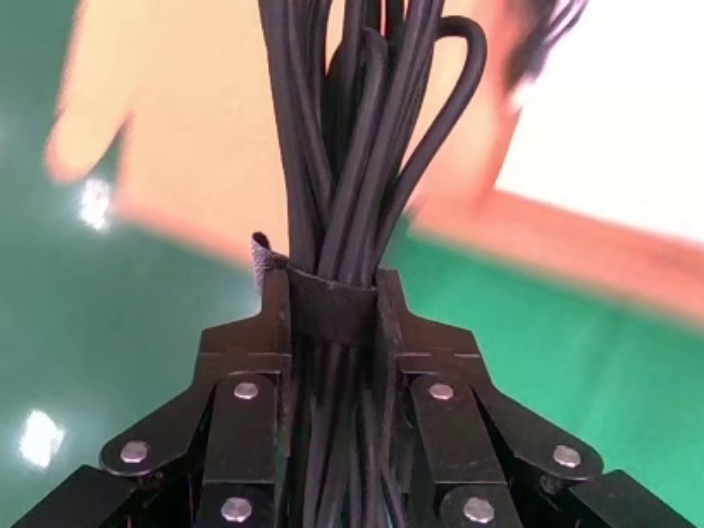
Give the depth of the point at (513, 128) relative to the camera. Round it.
32 centimetres
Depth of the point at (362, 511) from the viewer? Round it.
16 centimetres
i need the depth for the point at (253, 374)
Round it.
12 centimetres
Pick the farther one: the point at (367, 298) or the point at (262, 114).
The point at (262, 114)
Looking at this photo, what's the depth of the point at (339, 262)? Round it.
15 centimetres
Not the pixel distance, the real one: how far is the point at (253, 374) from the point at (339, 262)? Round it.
4 centimetres
